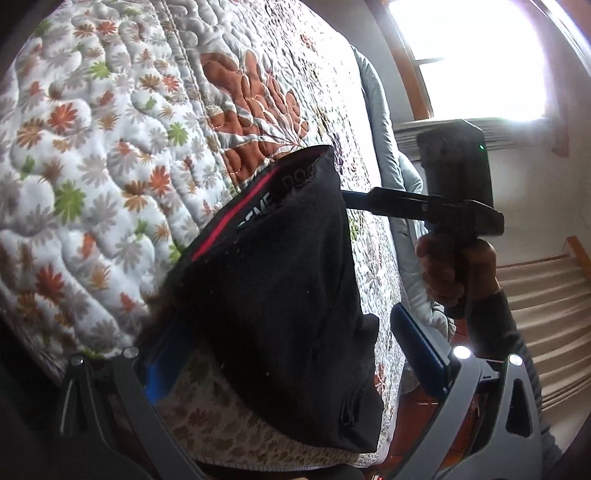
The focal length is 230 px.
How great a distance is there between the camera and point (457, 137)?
15.7cm

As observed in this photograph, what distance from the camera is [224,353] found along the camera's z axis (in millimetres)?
108

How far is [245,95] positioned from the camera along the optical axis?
0.149m

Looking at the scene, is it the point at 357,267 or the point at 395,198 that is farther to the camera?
the point at 357,267

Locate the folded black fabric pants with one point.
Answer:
[273, 295]

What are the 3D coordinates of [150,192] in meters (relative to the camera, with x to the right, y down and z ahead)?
(-0.065, -0.022, 0.084)

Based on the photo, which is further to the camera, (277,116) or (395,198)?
(277,116)

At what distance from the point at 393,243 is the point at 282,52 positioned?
99.5cm

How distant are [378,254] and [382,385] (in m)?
0.386

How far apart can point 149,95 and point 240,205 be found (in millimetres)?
87

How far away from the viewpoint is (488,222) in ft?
0.445

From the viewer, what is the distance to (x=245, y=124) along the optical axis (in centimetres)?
15.0

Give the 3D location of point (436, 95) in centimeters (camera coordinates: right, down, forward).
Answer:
(128.8, -135.5, 147.0)

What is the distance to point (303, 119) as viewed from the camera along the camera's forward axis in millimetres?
239

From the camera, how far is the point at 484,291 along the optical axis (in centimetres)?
19.4

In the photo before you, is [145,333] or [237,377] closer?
[145,333]

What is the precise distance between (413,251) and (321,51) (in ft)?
3.161

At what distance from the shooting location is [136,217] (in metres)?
0.077
